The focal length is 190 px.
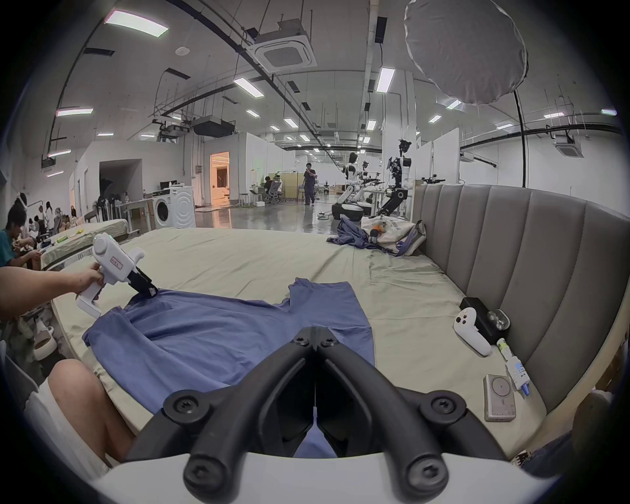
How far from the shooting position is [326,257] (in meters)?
0.762

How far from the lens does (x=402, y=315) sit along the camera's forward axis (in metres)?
0.403

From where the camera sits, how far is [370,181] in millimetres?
4045

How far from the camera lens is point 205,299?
429 millimetres

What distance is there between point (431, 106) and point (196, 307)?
8.340 meters

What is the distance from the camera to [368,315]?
1.354 feet

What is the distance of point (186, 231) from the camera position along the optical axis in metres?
1.161

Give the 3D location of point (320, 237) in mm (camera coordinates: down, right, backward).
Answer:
(-83, 30, -1065)

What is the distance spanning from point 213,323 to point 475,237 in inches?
29.23

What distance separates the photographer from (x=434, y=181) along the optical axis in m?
2.014

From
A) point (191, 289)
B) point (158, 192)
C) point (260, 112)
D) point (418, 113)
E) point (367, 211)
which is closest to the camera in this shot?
point (191, 289)

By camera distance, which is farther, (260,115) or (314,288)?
(260,115)

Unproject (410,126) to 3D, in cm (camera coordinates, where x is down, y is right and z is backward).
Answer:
(-406.9, 307.9, -461.6)

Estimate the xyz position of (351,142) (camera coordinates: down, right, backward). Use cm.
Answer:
(-449.5, 152.3, -674.6)

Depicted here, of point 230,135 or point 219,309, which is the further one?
point 230,135

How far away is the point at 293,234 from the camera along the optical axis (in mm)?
1135

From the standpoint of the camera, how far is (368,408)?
0.157ft

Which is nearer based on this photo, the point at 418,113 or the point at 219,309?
the point at 219,309

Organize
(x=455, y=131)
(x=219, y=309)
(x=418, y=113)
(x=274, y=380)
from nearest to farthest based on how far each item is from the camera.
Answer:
(x=274, y=380) → (x=219, y=309) → (x=455, y=131) → (x=418, y=113)

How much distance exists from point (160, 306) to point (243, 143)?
7.516m

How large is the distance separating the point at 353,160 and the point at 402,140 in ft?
6.018

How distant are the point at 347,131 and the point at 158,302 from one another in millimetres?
8268

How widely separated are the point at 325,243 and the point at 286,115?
7.654 metres
